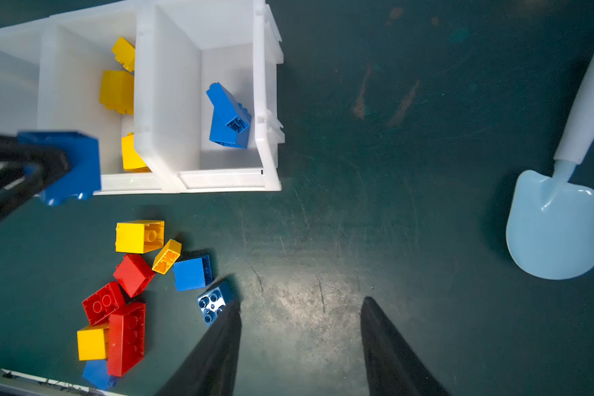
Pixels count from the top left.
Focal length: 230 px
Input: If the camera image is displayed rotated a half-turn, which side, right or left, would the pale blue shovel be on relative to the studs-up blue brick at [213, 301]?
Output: left
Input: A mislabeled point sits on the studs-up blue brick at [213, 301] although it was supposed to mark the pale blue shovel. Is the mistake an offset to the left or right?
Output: left
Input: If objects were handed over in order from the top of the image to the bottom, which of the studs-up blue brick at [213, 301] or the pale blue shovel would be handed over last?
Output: the studs-up blue brick
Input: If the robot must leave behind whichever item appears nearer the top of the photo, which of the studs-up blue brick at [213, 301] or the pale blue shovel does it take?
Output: the studs-up blue brick
